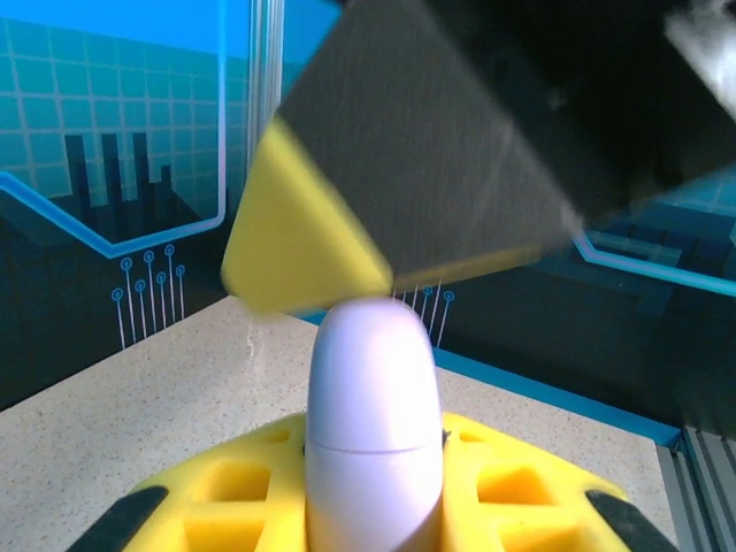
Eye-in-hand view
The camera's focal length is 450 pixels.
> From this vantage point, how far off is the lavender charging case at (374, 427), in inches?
2.3 in
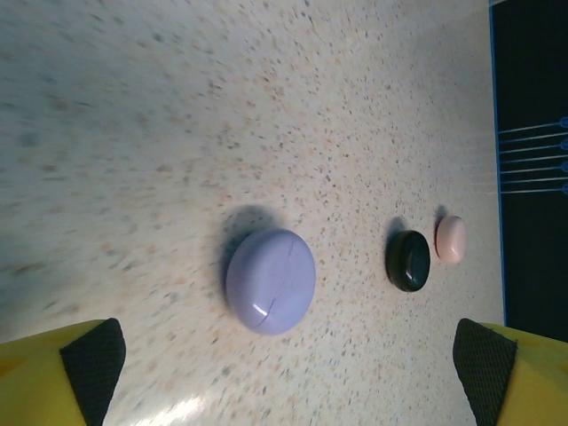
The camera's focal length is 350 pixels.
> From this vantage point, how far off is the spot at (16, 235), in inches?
4.0 in
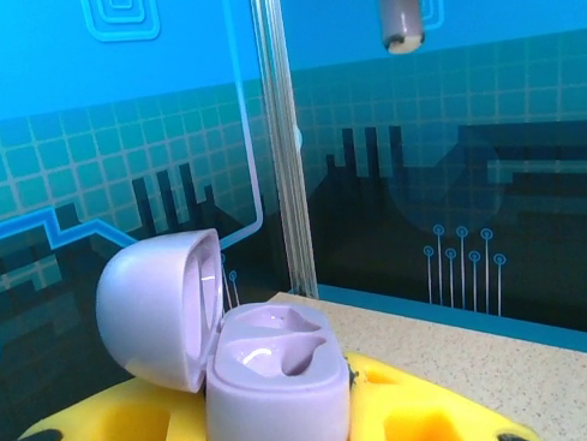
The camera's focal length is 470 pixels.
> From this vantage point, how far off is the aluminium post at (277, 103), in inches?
32.7 in
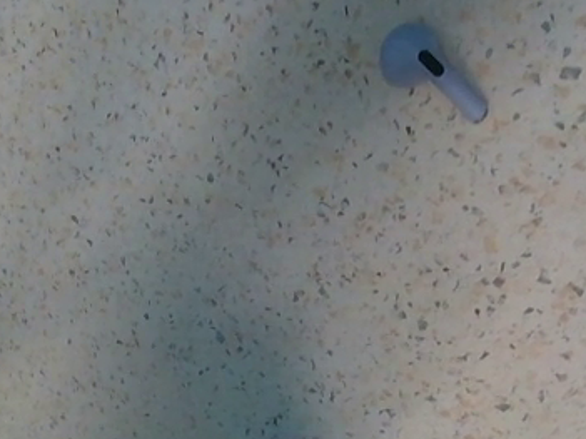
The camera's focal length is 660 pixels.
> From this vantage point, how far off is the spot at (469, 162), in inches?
7.2 in
